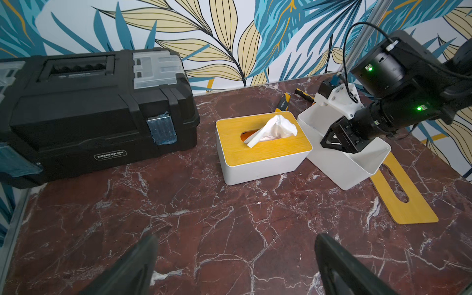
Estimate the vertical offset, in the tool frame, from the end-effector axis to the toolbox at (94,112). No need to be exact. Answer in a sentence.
From the hand camera's perspective, the toolbox at (94,112) is offset from the gripper centerline by 1 cm up.
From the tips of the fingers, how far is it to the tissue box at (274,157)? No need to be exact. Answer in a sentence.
The gap between the jaw tips and the tissue box at (274,157) is about 28 cm.
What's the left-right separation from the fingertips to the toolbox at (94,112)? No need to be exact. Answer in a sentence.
The side offset from the fingertips to the toolbox at (94,112) works out to 25 cm left.
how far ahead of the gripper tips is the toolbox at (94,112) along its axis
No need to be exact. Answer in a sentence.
In the pointing direction, the distance still to close between the jaws and the toolbox at (94,112) is 22 cm.
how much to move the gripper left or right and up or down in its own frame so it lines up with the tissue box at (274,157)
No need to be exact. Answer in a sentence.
To center the tissue box at (274,157) on the tool axis, the gripper moves 8 cm right and 9 cm down.
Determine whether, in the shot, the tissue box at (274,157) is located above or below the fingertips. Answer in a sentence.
In the shot, the tissue box at (274,157) is above the fingertips.
